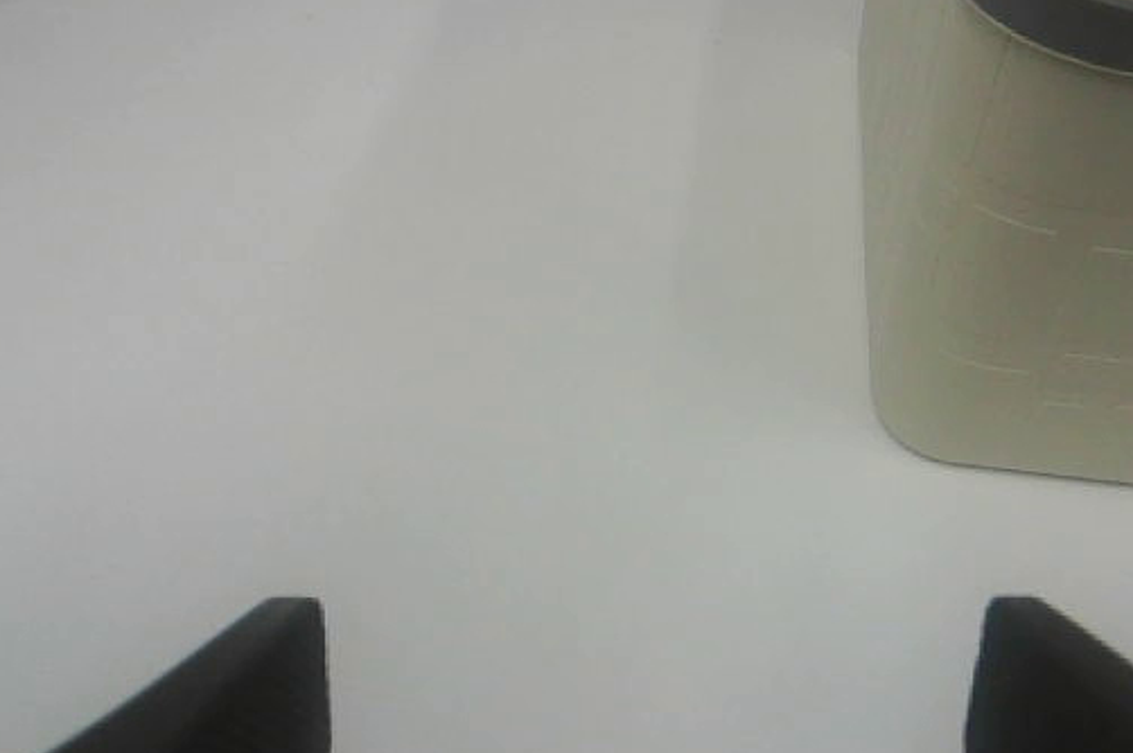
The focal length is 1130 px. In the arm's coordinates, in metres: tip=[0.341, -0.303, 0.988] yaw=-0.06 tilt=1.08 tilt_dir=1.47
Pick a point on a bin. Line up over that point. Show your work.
Bin: at (1102, 267)
Where the gripper would land: below the picture
Error right in the picture ≈ 0.152 m
Error up in the picture ≈ 0.195 m
Picture right, in the arm's axes = (cos(yaw), sin(yaw)) = (cos(-0.06), sin(-0.06)) = (0.998, -0.060)
Picture up, in the arm's axes = (-sin(yaw), cos(yaw)) = (0.060, 0.998)
Move = error right × picture right + error up × picture up = 0.152 × (0.998, -0.060) + 0.195 × (0.060, 0.998) = (0.163, 0.185) m
Goal = tip + move = (0.341, -0.303) + (0.163, 0.185) = (0.504, -0.118) m
Distance to move = √(0.163² + 0.185²) = 0.247 m
Lined up before the move (within 0.02 m)? 0.247 ≥ 0.02, so no
